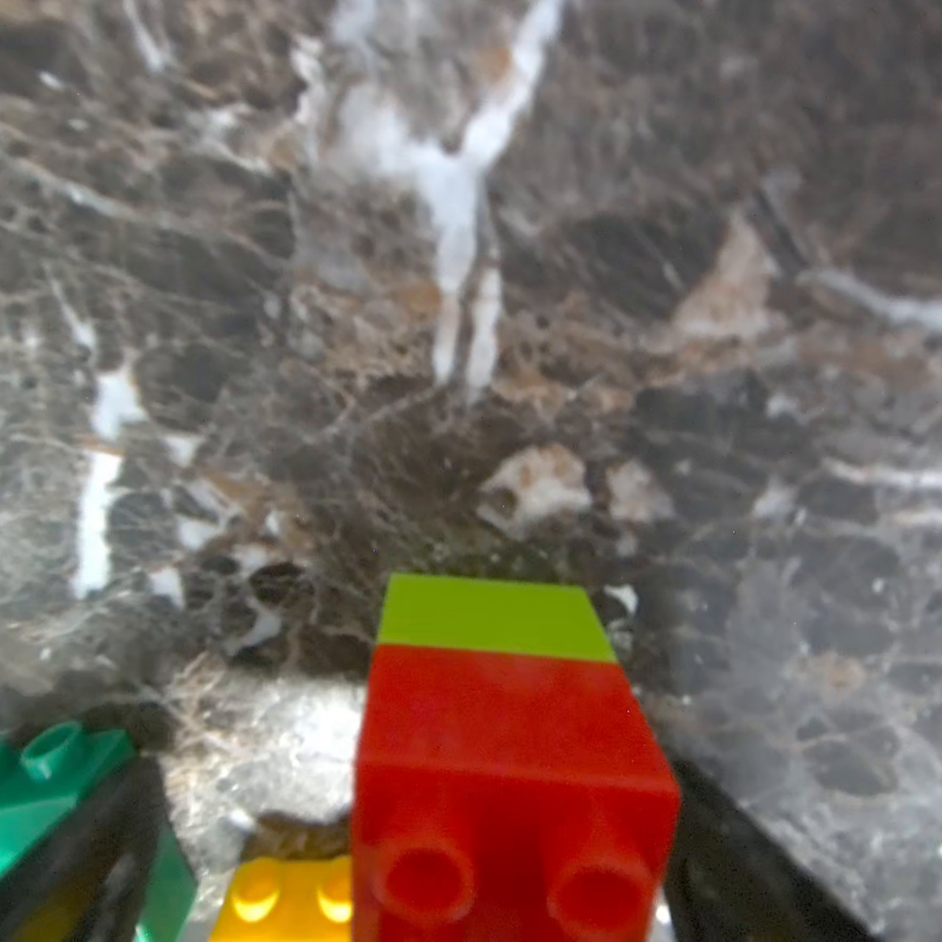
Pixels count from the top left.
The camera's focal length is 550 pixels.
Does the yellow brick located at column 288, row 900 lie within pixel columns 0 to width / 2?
yes
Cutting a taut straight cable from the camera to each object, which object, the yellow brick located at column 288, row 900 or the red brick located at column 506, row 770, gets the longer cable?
the yellow brick
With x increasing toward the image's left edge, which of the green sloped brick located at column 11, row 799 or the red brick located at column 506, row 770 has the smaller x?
the red brick
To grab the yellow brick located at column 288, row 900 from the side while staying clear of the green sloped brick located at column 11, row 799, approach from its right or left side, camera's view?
right
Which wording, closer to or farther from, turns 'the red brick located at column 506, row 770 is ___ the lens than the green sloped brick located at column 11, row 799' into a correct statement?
closer to
